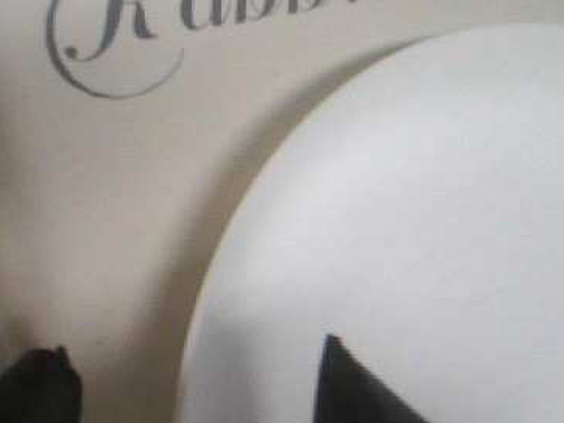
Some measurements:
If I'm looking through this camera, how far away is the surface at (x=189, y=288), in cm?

Around 15.1 centimetres

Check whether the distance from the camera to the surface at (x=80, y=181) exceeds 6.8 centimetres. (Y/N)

Y

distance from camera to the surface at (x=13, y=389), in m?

Around 0.104 metres

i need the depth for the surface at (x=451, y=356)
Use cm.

Around 17.0 centimetres

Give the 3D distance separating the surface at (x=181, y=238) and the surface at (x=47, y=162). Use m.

Around 0.031 metres

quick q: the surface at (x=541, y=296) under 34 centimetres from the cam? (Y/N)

Y

